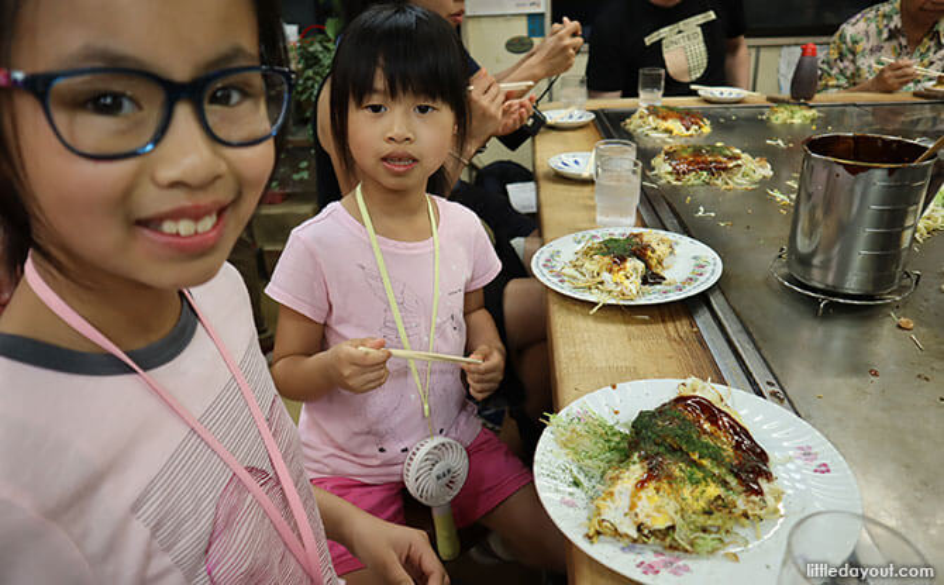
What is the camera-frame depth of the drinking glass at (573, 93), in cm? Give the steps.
Edges: (571, 73), (571, 108)
True span parallel to the image plane ≈ 17.9 cm
Apparent span = 108 - 73 = 35 px
Focal length ≈ 610 px
Distance from the camera = focal length * true span / apparent span = 610 * 17.9 / 35 = 312.0 cm
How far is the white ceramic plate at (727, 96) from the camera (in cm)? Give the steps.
Edges: (696, 90), (751, 92)
True span parallel to the image plane ≈ 28.4 cm
Apparent span = sqrt((751 - 696)^2 + (92 - 90)^2) = 55 px
Distance from the camera = focal length * true span / apparent span = 610 * 28.4 / 55 = 315.0 cm
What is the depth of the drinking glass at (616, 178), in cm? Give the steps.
Edges: (616, 139), (618, 227)
True span parallel to the image plane ≈ 25.3 cm
Apparent span = sqrt((618 - 616)^2 + (227 - 139)^2) = 88 px
Distance from the camera = focal length * true span / apparent span = 610 * 25.3 / 88 = 175.4 cm
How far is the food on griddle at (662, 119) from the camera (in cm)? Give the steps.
Edges: (624, 120), (711, 128)
True span parallel to the image plane ≈ 38.1 cm
Apparent span = sqrt((711 - 624)^2 + (128 - 120)^2) = 87 px
Distance from the camera = focal length * true span / apparent span = 610 * 38.1 / 87 = 267.1 cm
